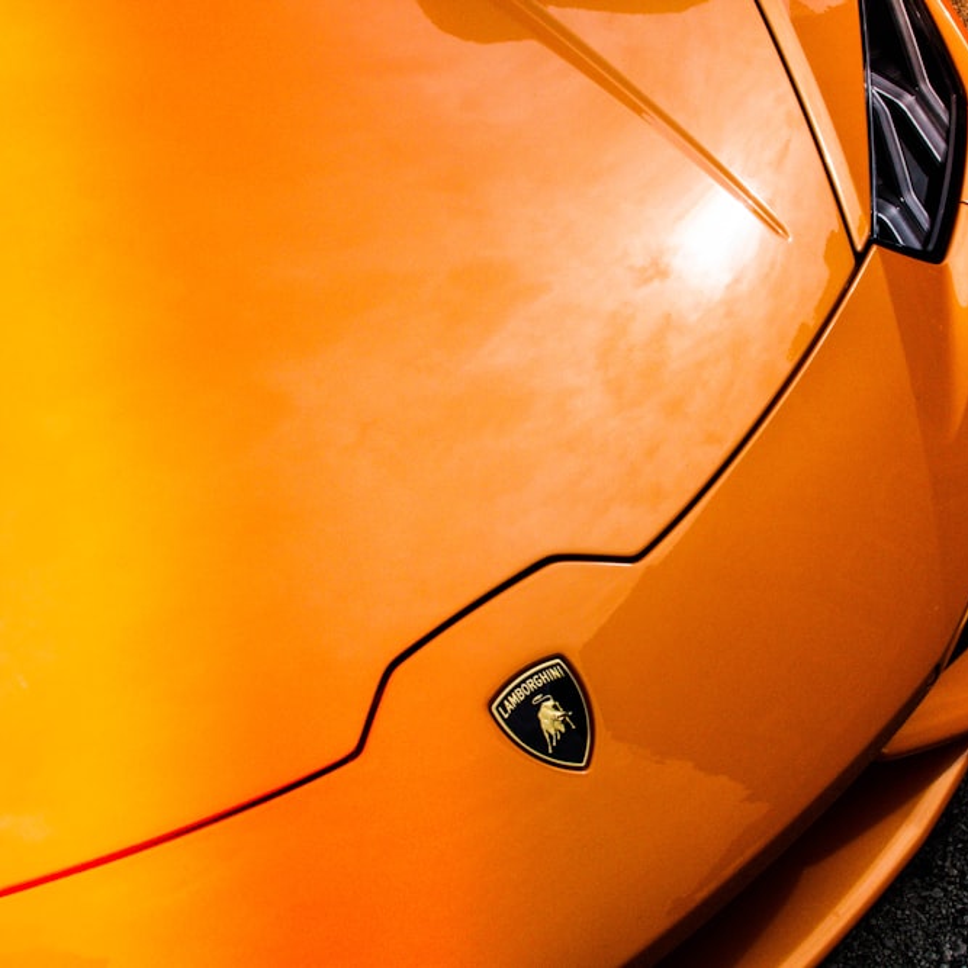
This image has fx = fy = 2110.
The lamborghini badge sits 128 centimetres from the camera.
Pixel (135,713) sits 125 centimetres from the camera.
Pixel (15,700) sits 125 centimetres from the camera.
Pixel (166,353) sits 133 centimetres from the camera.
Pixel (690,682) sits 130 centimetres from the camera.
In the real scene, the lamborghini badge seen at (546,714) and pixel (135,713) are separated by 24 centimetres, point to point.
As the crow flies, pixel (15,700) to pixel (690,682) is 40 centimetres.
